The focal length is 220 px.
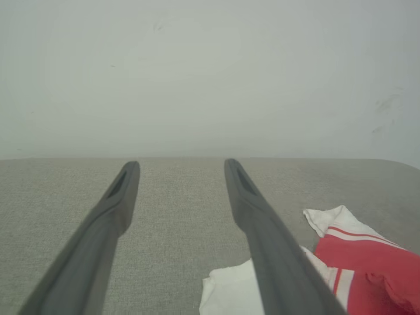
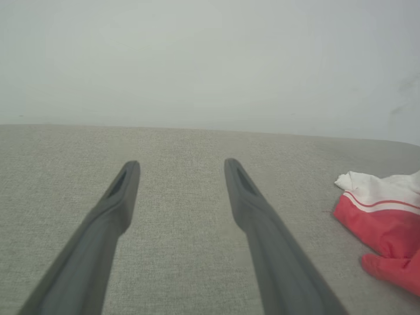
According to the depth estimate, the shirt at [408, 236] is 24.0 centimetres from the camera.
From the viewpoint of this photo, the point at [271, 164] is 35.6 centimetres away.
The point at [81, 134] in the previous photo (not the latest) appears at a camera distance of 55.3 centimetres.
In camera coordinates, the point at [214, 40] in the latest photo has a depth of 49.6 centimetres.
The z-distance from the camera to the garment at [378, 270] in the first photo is 24.8 centimetres.
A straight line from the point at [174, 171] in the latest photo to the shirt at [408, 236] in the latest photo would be 28.0 centimetres long.
